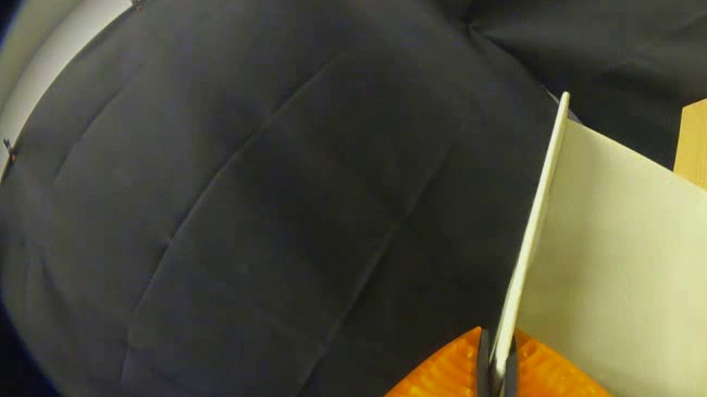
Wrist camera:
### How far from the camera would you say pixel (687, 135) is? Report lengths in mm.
460 mm

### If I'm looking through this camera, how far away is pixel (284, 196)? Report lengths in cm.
61.1 cm

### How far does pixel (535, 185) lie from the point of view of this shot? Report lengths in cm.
68.9 cm

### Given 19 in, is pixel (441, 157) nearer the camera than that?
no

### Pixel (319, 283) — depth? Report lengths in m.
0.582 m

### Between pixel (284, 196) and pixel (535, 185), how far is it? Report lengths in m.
0.513 m

